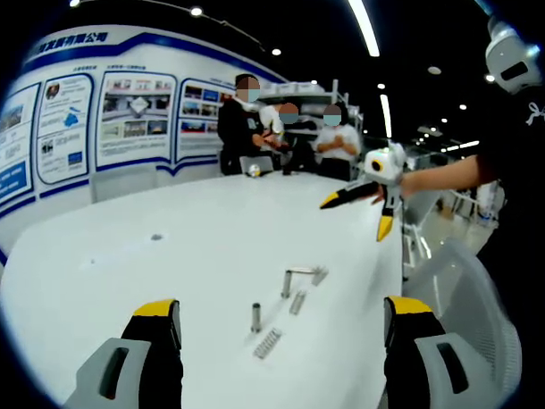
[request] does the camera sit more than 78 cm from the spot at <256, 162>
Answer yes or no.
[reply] Yes.
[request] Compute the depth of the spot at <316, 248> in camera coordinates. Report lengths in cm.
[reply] Maybe 48.9 cm.
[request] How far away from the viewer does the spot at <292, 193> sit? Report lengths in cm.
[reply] The spot at <292, 193> sits about 103.7 cm away.
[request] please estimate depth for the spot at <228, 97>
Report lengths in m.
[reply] 2.430 m.
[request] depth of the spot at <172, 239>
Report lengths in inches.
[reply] About 18.2 in from the camera.
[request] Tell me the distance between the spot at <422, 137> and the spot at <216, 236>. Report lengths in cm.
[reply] Around 574.1 cm.
